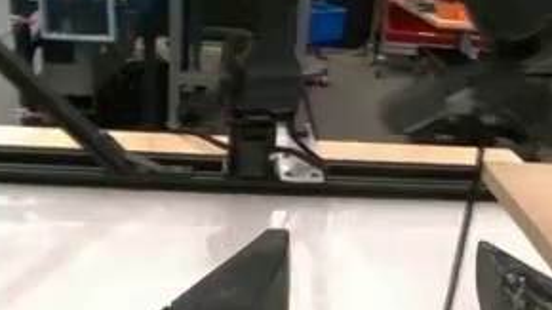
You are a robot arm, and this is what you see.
> How far is the point at column 158, row 88 from me, looking through this camera, in centimeters? Number only.
281
> Camera distance of the point at column 122, row 92, in centimeters? Number only.
284
> Could you estimate how far the point at column 404, row 2 is from the camera, in centimeters? Number only.
326
> Please tell me the depth of the point at column 204, row 86 as seen from the camera. (in centimeters) Number only.
307
> Find the depth of the point at column 162, row 27. (in centimeters) Number only.
271
> the depth at the point at column 233, row 141, in centimeters? Number only.
69
> depth of the point at column 193, row 259
(in centimeters) Number only.
55
